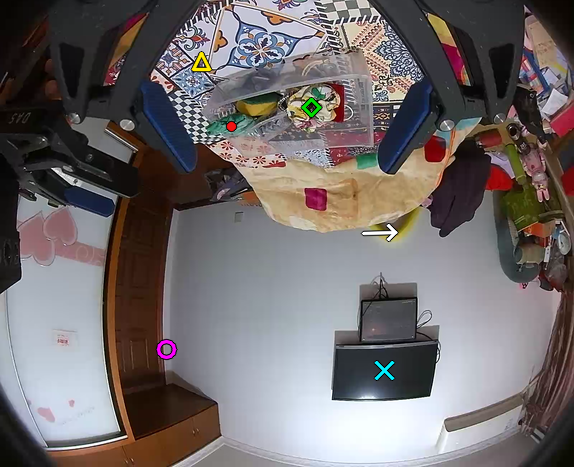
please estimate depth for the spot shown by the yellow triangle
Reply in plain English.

251 millimetres or so.

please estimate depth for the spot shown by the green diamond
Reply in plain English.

Around 293 millimetres.

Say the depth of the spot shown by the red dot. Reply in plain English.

That's 301 millimetres.

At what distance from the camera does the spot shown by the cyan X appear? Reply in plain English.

I'd estimate 1151 millimetres.

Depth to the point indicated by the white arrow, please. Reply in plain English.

Estimated at 1407 millimetres.

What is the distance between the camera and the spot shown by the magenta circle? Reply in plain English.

Approximately 1888 millimetres.

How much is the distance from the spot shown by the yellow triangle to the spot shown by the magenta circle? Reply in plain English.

2506 millimetres

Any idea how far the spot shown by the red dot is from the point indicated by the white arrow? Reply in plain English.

It's about 1397 millimetres.

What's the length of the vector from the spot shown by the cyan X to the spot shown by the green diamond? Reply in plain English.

Just about 1518 millimetres.

